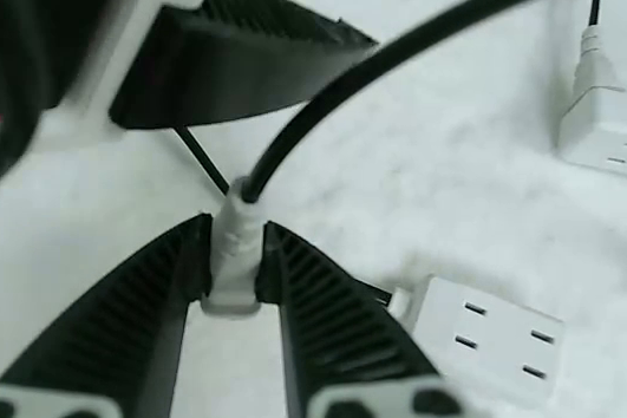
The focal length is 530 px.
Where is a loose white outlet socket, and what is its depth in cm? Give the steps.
Location: (491, 339)
Opposite edges: (465, 383), (496, 296)
Apparent span = sqrt((496 - 465)^2 + (383 - 296)^2) = 92 px
True span ≈ 3.2 cm
Depth = focal length * true span / apparent span = 530 * 3.2 / 92 = 18.4 cm
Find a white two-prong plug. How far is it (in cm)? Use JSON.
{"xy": [232, 270], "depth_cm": 12.5}
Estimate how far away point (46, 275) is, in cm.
19.2
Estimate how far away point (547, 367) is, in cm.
17.8
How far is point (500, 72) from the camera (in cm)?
24.8
